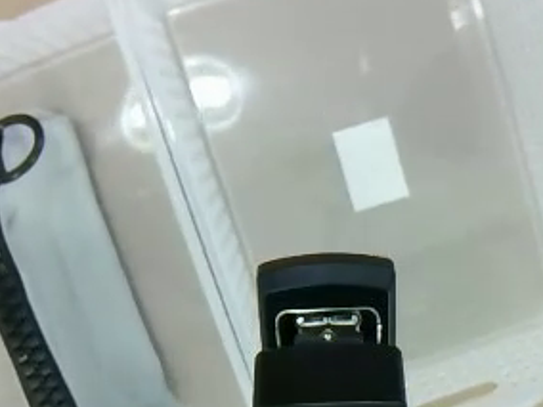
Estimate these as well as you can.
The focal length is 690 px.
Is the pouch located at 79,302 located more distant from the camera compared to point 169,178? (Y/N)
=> Y
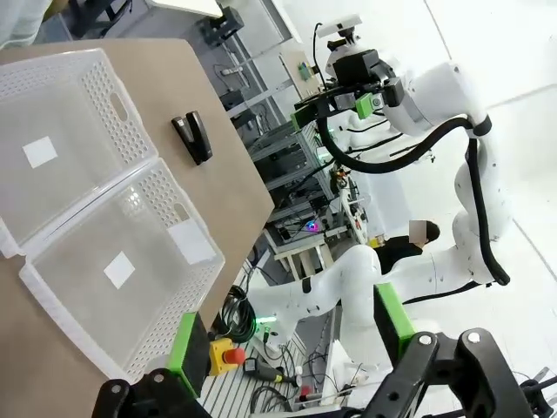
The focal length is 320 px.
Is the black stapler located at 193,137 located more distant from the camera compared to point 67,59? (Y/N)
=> Y
